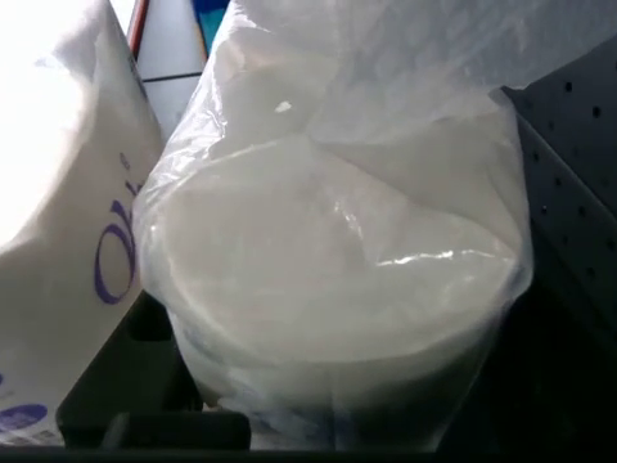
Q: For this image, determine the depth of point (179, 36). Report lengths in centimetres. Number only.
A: 48.5
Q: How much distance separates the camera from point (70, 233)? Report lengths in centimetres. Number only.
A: 9.0
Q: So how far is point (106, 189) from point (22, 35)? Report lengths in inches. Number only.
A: 2.4
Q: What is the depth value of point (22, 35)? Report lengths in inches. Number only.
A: 4.8
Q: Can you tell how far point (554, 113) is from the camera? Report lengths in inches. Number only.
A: 9.6
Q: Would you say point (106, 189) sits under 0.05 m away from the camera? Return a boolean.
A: false
